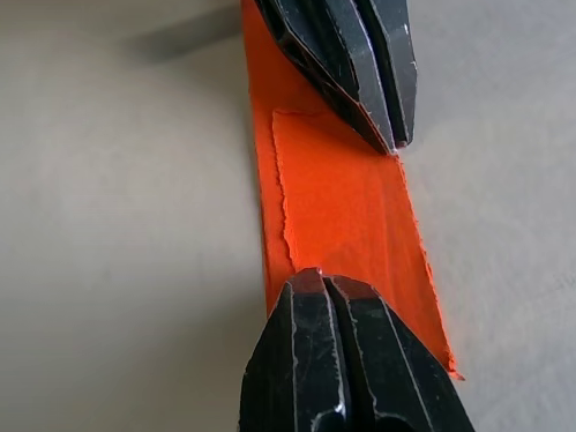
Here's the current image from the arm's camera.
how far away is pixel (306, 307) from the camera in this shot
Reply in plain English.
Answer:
Seen from the camera, pixel (306, 307) lies at a depth of 7.5 cm.
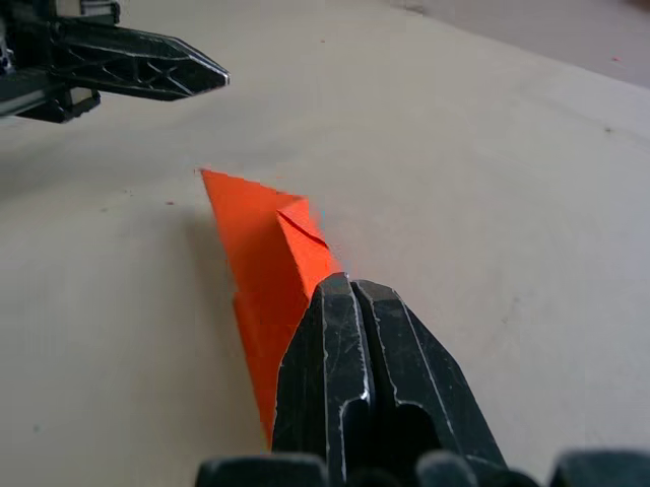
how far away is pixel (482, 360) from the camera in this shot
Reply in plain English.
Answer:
Seen from the camera, pixel (482, 360) lies at a depth of 15.0 cm.
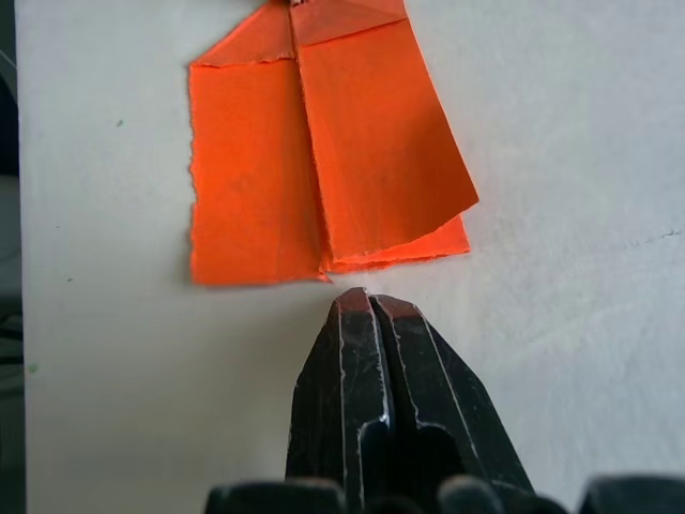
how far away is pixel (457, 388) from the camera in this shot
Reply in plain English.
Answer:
Seen from the camera, pixel (457, 388) lies at a depth of 6.3 cm.
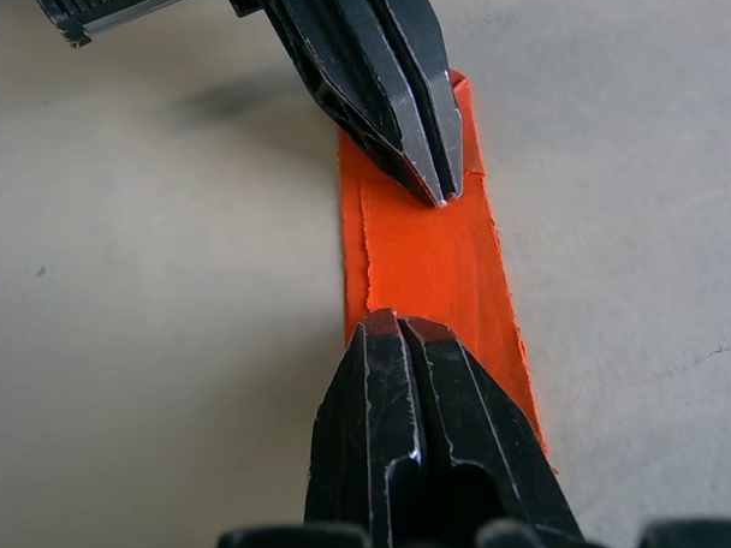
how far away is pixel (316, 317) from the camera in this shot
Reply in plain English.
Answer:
Seen from the camera, pixel (316, 317) lies at a depth of 11.0 cm.
